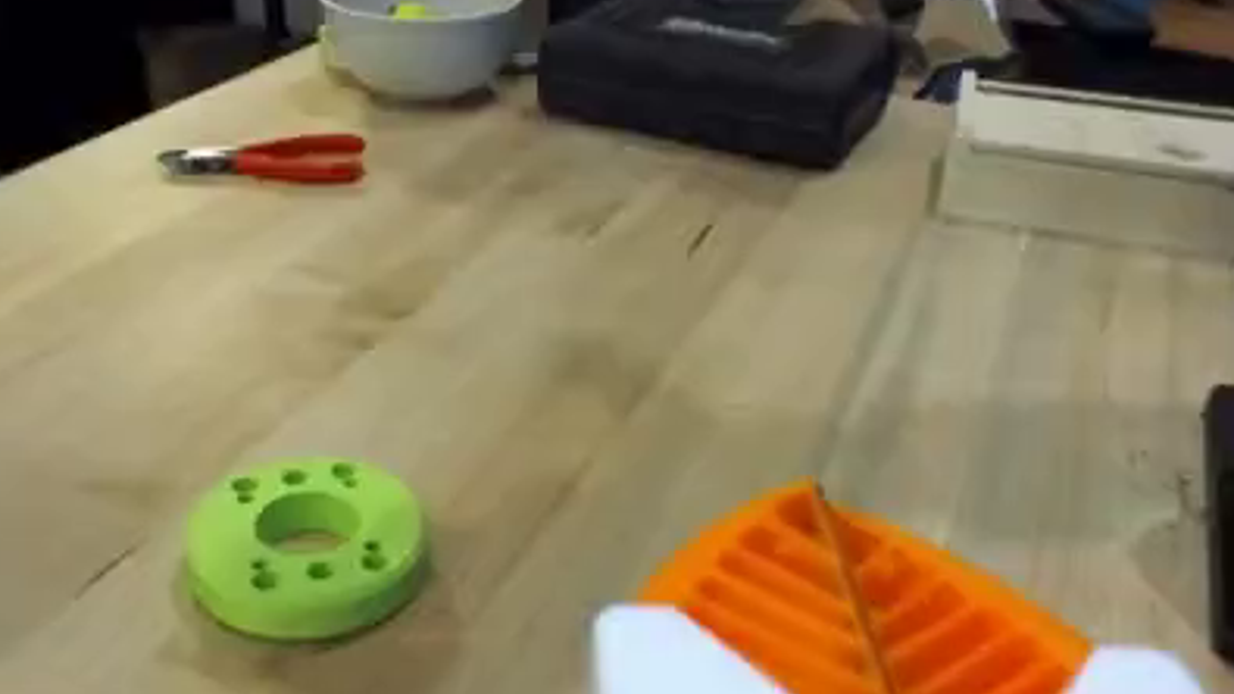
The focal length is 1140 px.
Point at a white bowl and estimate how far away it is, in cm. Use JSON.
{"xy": [420, 57], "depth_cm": 81.6}
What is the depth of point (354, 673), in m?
0.389
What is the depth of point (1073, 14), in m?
1.445
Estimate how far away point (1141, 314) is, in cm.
62.8
